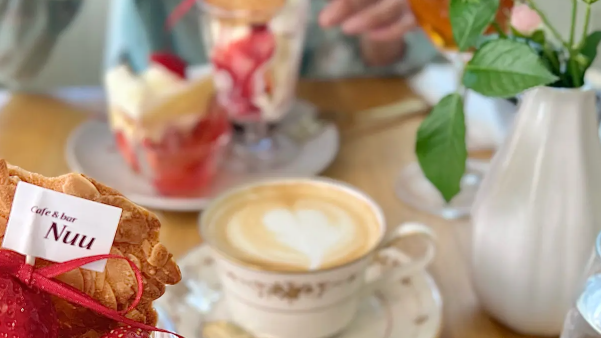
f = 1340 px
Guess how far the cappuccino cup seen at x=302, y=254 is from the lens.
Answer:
0.644 m
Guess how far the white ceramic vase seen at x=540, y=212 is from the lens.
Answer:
0.619 m
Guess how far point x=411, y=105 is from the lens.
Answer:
0.871 m
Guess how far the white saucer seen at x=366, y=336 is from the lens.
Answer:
0.647 m
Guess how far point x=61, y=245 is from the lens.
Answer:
0.456 m
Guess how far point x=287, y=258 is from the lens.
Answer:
0.642 m
